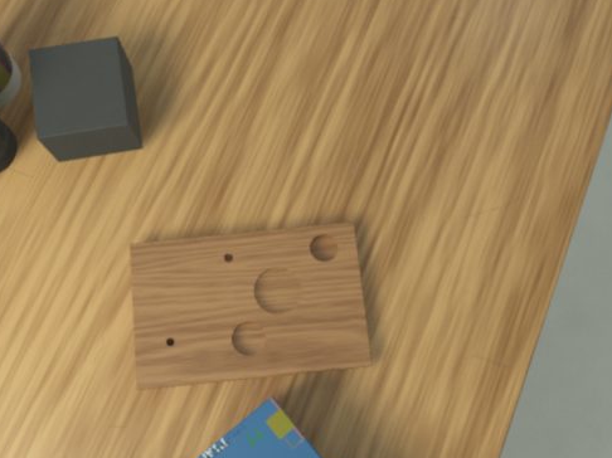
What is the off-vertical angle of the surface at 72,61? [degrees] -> 90
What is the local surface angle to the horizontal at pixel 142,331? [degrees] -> 0
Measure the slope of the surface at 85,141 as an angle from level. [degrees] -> 90
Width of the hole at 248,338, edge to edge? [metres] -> 0.024
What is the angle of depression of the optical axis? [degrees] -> 73
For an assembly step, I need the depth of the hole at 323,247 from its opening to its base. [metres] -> 0.008
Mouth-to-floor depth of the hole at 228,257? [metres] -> 0.006
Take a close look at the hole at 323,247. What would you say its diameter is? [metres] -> 0.021
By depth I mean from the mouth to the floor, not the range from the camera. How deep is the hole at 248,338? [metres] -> 0.005
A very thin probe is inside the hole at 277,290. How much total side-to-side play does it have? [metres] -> 0.034
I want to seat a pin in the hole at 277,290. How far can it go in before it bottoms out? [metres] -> 0.004
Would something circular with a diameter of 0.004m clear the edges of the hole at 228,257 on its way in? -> Yes
